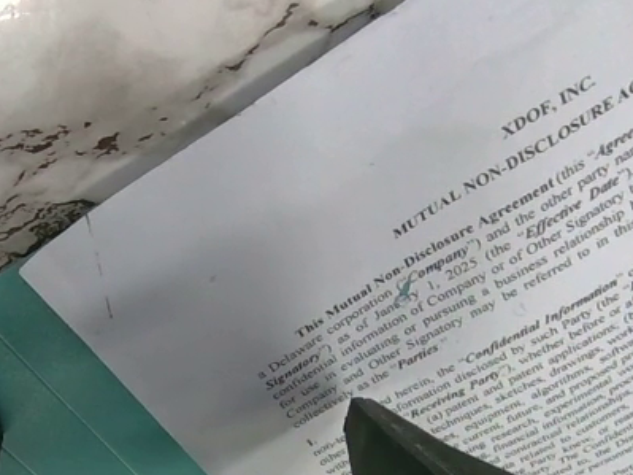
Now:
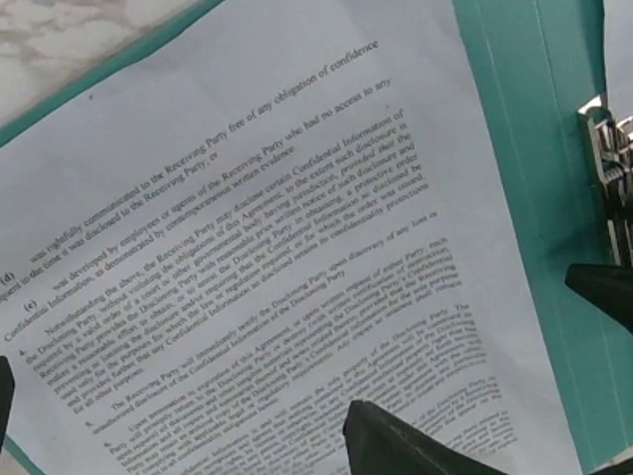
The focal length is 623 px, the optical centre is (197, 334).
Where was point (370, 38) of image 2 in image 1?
out of view
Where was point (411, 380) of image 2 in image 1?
out of view
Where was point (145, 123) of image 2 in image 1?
out of view
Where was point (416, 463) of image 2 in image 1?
on the gripper
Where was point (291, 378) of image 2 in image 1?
out of view
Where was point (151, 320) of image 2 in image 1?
out of view
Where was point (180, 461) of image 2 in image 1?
out of view
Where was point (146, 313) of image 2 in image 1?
out of view
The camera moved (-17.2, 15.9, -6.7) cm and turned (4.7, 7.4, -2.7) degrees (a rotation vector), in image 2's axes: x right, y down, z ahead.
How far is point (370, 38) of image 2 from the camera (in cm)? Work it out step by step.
Match in image 1: out of view, so can't triangulate
Estimated depth: about 21.1 cm
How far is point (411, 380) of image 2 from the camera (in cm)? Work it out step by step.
Match in image 1: out of view, so can't triangulate
Estimated depth: about 28.2 cm
